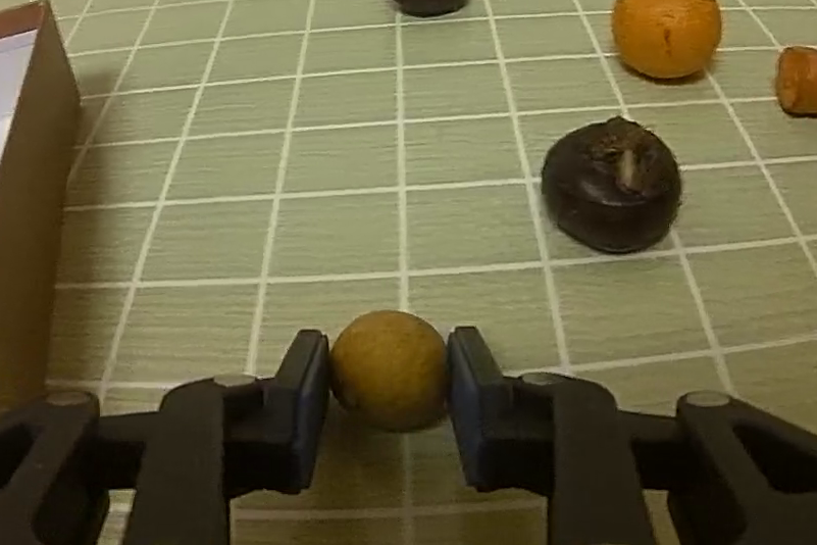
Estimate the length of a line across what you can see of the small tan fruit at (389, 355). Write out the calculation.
Real size ≈ 2.4 cm
Endpoints: (389, 310), (389, 430)
Apparent size = 430 - 310 = 120 px
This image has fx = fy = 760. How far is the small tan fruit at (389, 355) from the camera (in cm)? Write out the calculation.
Distance from the camera = focal length × real size / apparent size = 760 × 2.4 / 120 = 15.2 cm
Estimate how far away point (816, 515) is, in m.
0.062
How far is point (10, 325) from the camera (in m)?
0.160
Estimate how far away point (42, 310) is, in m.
0.186
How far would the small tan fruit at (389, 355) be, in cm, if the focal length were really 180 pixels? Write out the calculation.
Distance from the camera = focal length × real size / apparent size = 180 × 2.4 / 120 = 3.6 cm
